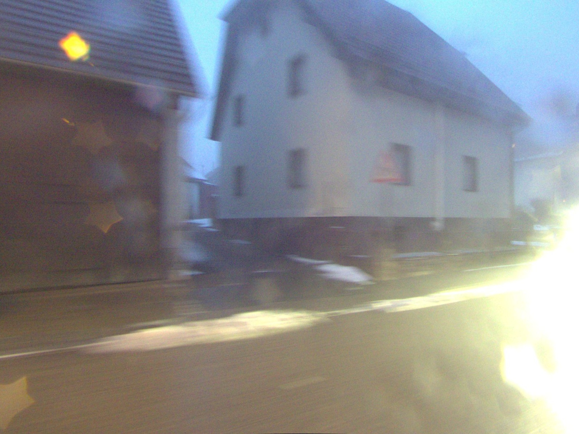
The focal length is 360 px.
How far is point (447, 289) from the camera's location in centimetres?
692

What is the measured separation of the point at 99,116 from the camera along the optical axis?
23.5 ft

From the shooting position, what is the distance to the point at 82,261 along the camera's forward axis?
7072 mm

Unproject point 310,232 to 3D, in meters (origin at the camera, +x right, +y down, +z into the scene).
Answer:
(0.66, 0.46, 11.00)

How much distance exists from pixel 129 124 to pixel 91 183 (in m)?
1.37

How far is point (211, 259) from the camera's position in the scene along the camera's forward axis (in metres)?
9.44

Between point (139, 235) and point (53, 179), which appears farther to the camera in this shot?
point (139, 235)

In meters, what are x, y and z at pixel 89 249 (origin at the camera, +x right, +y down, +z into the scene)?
(-3.90, 0.62, 7.14)

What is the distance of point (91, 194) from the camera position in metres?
7.16

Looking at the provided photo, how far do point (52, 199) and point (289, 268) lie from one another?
16.5 feet

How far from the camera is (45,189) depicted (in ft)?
22.3

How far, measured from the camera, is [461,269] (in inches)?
370

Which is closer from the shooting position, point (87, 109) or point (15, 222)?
point (15, 222)

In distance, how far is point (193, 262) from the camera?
878 centimetres

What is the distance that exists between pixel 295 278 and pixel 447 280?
3370mm

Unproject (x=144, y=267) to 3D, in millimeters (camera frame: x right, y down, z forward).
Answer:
(-3033, 1024, 7623)

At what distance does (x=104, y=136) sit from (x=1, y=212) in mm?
2142

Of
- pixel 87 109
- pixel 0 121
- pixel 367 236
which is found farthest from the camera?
pixel 367 236

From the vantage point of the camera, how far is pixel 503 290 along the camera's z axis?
741 centimetres

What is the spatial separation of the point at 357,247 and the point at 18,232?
24.5ft

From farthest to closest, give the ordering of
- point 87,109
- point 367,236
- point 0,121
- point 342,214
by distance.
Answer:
point 342,214, point 367,236, point 87,109, point 0,121

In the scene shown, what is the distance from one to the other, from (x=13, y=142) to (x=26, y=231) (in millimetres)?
1525

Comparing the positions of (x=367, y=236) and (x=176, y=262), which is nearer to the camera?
(x=176, y=262)
